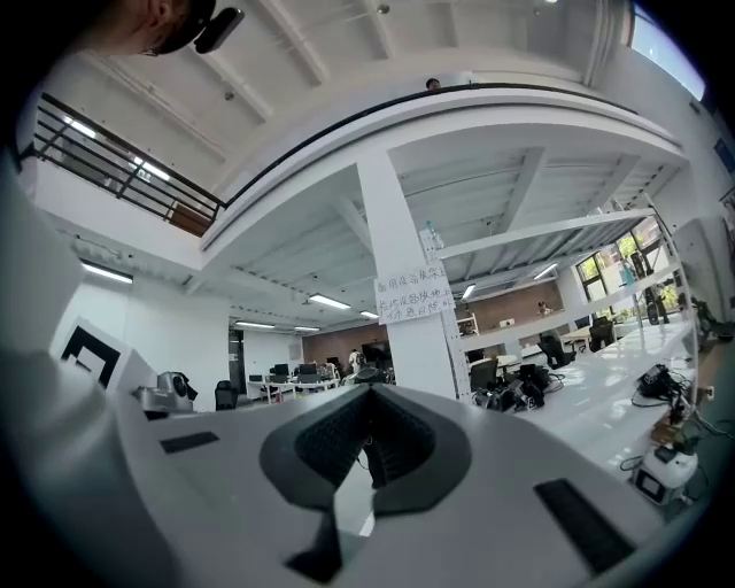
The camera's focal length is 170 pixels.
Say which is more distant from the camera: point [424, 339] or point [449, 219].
Point [449, 219].
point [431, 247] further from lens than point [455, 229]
No.
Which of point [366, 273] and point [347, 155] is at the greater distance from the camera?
Point [366, 273].
